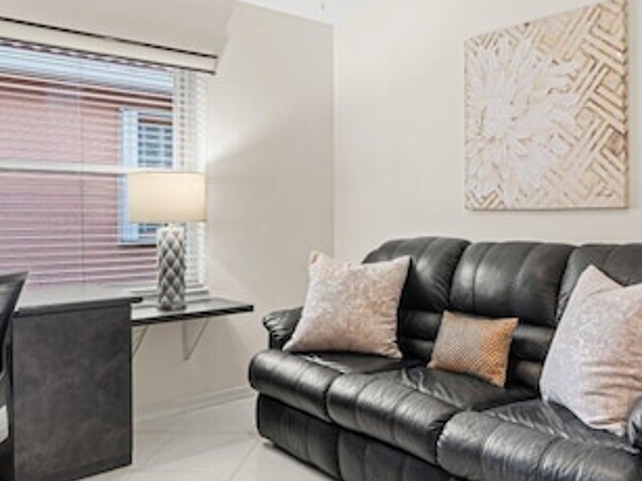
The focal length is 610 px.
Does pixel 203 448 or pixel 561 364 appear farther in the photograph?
pixel 203 448

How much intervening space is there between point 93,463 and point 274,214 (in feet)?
5.89

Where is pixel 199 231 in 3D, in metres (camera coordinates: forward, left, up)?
(3.90, 0.73, 0.07)

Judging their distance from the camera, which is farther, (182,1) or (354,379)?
(182,1)

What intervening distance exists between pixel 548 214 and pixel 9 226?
9.03 feet

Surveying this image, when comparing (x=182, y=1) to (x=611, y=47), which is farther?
(x=182, y=1)

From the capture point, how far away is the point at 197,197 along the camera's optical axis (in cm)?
341

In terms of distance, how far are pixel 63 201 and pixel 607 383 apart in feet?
9.41

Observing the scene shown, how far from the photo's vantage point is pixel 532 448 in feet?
5.91

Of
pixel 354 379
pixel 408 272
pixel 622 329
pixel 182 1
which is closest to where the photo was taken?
pixel 622 329

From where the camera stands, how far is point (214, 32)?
3.80 metres

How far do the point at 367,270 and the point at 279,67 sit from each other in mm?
1740

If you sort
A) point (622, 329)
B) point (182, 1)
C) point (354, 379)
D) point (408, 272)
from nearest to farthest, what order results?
point (622, 329) < point (354, 379) < point (408, 272) < point (182, 1)

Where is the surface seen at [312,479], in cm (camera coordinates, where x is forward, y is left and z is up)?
(277, 2, -106)

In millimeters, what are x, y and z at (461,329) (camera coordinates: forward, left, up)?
(2679, -638, -394)

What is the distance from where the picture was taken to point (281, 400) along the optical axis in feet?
9.68

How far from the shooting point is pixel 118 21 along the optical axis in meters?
3.49

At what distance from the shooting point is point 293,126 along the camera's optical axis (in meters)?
4.17

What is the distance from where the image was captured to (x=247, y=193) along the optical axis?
3.97m

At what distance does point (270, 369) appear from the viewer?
2.97m

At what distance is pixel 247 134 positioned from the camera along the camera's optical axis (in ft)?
13.0

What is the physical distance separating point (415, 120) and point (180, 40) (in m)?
1.48

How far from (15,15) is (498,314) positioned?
279cm
